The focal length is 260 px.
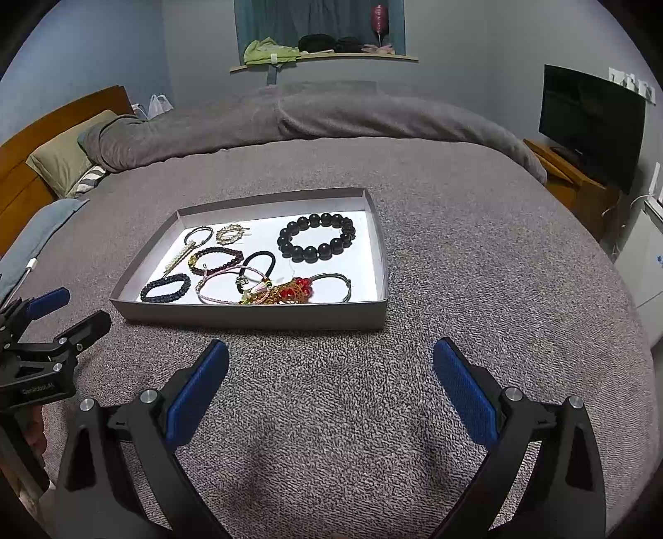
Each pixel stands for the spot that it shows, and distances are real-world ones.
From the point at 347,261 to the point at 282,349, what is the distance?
116mm

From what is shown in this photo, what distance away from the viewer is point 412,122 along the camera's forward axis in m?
0.586

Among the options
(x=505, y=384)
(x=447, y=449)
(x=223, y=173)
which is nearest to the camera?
(x=447, y=449)

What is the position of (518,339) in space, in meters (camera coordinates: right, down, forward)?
(0.166, 0.059, 0.171)

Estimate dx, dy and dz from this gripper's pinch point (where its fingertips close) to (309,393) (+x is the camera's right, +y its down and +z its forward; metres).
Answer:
(-0.014, 0.051, 0.040)

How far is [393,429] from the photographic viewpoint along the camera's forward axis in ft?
0.474

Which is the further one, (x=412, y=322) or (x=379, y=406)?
(x=412, y=322)

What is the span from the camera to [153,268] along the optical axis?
11.32 inches

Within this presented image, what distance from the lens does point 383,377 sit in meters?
0.171

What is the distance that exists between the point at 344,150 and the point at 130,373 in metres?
0.580

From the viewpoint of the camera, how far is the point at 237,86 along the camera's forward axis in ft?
5.654

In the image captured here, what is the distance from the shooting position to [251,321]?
7.94 inches

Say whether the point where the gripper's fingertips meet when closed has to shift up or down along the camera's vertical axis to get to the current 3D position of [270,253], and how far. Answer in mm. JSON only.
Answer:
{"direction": "up", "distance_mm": 57}

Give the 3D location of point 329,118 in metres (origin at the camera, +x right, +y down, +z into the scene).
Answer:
(0.004, -0.430, 0.623)

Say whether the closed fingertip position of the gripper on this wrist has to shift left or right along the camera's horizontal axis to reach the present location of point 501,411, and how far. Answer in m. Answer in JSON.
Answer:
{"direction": "right", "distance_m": 0.053}

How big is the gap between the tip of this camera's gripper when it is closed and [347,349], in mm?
69

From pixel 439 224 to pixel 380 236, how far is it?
109 millimetres

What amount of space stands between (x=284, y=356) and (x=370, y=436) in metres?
0.090

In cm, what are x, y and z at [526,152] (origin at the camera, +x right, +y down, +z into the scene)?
(60.3, -36.2, 53.6)

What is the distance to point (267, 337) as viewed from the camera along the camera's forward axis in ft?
0.677

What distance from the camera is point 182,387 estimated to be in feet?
0.234

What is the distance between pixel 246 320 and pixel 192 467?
0.133m

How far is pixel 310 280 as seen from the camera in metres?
0.235

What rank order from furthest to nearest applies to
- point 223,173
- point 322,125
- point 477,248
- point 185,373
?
1. point 322,125
2. point 223,173
3. point 477,248
4. point 185,373

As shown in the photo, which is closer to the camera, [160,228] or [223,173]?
[160,228]

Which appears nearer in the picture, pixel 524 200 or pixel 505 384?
pixel 505 384

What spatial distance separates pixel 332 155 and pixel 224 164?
28.1 centimetres
